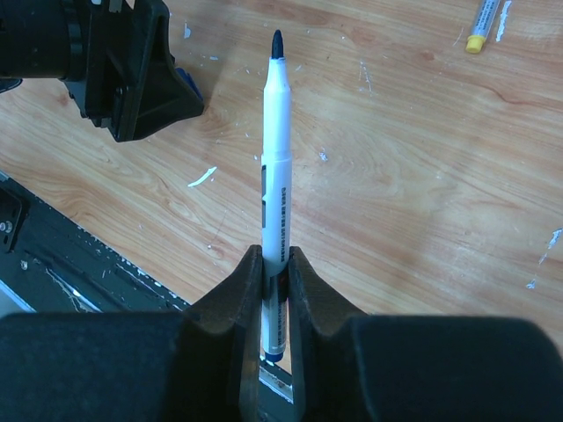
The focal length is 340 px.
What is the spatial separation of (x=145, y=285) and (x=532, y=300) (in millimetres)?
313

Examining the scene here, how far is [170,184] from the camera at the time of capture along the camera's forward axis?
321 mm

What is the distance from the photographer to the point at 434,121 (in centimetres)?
23.5

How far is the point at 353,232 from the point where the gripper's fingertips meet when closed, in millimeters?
123

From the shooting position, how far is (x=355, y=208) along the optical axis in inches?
10.04

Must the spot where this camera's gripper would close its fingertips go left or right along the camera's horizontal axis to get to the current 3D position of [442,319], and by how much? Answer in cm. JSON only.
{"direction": "right", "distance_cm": 2.3}

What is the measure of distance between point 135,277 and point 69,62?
0.675ft

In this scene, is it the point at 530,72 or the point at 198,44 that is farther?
the point at 198,44

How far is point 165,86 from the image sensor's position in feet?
0.814

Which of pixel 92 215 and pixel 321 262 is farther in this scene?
pixel 92 215

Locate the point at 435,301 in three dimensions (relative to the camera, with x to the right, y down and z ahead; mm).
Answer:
(108, 64, 234)

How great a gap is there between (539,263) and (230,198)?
0.739 ft

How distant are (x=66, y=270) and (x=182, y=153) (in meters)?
0.195

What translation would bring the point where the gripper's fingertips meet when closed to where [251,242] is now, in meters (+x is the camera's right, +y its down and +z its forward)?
(-0.017, 0.008, 0.139)

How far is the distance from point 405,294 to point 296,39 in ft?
0.703

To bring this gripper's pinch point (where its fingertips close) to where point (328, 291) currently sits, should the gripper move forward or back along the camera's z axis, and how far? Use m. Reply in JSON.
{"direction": "back", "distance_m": 0.054}

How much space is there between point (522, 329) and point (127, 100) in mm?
238

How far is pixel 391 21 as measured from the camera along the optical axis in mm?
246

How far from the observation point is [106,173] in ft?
1.157

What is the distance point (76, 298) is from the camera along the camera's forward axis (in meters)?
0.363

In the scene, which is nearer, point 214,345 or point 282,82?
point 214,345

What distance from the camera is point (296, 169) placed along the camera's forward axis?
0.273 metres

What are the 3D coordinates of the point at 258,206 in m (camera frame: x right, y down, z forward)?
(-0.017, -0.002, 0.286)

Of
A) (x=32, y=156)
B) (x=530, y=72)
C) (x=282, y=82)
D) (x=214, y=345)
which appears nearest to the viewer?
(x=214, y=345)

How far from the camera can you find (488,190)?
222 millimetres

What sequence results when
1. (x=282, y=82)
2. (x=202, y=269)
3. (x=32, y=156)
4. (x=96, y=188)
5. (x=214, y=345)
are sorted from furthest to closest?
(x=32, y=156), (x=96, y=188), (x=202, y=269), (x=282, y=82), (x=214, y=345)

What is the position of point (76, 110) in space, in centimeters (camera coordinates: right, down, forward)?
(-22.2, -10.8, 37.1)
